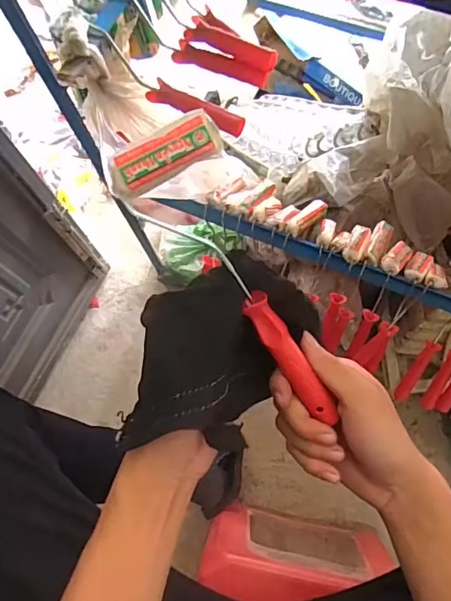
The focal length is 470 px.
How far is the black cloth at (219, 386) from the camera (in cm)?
30.6
